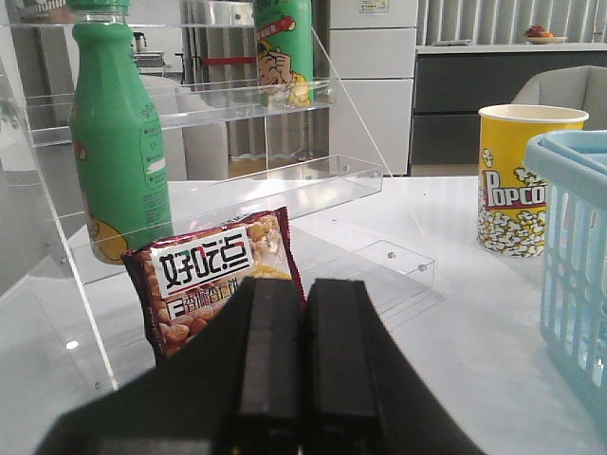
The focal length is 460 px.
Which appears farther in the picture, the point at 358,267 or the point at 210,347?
the point at 358,267

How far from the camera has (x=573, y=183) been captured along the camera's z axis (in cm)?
30.5

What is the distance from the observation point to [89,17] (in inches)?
12.78

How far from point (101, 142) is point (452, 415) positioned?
32.8 cm

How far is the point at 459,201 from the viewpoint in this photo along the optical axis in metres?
0.793

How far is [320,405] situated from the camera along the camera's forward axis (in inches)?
2.78

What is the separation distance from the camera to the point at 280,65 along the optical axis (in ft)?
1.709

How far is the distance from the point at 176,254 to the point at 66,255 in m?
0.075

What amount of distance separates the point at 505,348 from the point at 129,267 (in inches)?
13.07

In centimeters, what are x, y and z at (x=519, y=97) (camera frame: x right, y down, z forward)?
(74.9, -38.2, 163.4)

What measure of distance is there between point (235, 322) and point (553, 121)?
0.526m

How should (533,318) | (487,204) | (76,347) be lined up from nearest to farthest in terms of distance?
(76,347) < (533,318) < (487,204)

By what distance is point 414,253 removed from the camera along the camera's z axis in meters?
0.605

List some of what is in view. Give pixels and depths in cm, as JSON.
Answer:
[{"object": "popcorn cup", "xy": [517, 181], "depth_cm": 55.4}, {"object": "green bottle", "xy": [119, 142], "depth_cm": 34.3}, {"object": "dark-red snack wrapper", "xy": [213, 275], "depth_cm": 36.3}]

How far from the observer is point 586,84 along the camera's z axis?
158.4 centimetres

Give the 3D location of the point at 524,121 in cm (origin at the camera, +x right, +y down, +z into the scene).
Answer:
(24.6, -9.5, 52.5)

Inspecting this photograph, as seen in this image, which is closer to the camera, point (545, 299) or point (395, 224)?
point (545, 299)

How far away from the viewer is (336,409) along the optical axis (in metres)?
0.070
